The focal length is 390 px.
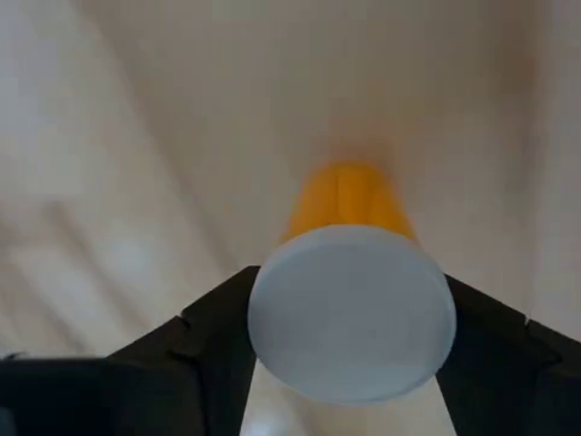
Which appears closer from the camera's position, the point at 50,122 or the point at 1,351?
the point at 50,122

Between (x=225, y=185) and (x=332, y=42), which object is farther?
(x=225, y=185)

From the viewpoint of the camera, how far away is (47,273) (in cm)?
22.4

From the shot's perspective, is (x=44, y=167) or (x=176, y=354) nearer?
(x=176, y=354)

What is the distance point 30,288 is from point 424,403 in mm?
241

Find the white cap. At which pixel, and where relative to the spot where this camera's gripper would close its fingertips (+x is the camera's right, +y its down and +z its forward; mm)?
(351, 314), offset (-4, -1, -31)

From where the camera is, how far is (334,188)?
0.403ft

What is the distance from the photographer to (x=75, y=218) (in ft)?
0.637

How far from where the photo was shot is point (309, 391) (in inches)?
3.34

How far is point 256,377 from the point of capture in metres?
0.241

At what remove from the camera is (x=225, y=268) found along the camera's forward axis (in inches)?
7.54

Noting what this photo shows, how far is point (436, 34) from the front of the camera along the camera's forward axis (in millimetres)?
115

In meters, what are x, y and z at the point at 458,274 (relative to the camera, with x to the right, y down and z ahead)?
(0.072, 0.024, 0.164)

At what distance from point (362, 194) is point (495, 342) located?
58mm

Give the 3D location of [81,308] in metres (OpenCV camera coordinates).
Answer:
(-0.123, 0.053, 0.237)

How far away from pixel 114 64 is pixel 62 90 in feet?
0.090

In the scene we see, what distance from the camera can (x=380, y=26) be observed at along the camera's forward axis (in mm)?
118
